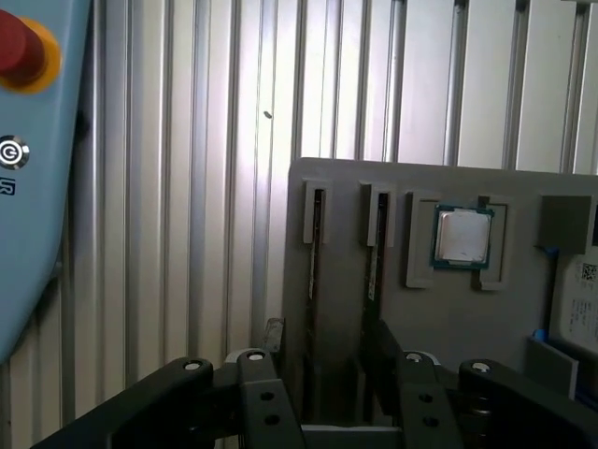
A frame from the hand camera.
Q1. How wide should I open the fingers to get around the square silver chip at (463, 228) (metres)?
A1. 0.032

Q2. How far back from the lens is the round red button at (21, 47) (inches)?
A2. 6.7

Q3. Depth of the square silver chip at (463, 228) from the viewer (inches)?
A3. 8.6

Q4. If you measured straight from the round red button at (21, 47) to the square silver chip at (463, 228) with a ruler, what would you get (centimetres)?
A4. 24.7

